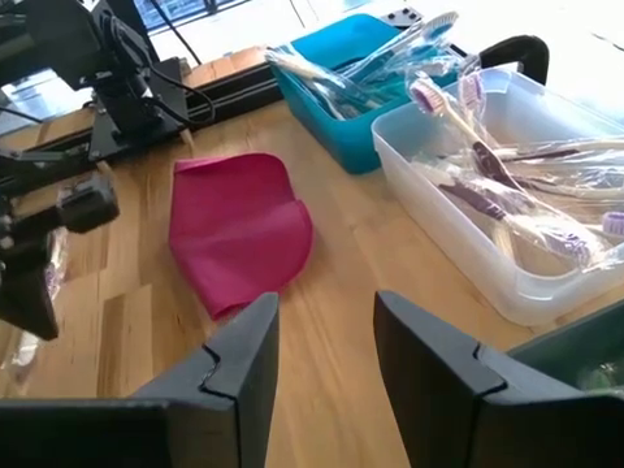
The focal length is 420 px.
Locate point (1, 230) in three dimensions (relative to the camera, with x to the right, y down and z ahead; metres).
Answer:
(-0.194, -0.002, 0.253)

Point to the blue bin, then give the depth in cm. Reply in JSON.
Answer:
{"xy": [369, 72], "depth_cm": 41.6}

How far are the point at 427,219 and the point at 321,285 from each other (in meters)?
0.09

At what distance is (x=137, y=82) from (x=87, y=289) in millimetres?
246

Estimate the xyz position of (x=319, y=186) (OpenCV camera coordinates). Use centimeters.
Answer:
(0.6, -4.5, 40.1)

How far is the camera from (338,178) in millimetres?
402

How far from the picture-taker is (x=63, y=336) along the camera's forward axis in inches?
13.47

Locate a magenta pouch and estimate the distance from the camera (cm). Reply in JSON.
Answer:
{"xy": [239, 235], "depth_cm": 34.3}

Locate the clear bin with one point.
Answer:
(519, 195)

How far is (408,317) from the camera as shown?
8.8 centimetres

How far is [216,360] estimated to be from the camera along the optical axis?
2.64 inches

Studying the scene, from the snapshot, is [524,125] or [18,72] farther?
[18,72]

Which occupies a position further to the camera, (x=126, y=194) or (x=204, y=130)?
(x=204, y=130)

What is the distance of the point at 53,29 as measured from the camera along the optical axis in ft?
1.29

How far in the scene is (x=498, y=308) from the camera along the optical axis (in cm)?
27.8

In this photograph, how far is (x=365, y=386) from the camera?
0.27m

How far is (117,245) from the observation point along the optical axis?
1.327 ft

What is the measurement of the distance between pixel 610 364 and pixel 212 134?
0.43 meters

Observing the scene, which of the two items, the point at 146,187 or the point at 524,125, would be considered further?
the point at 146,187

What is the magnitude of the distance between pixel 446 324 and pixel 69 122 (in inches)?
26.50
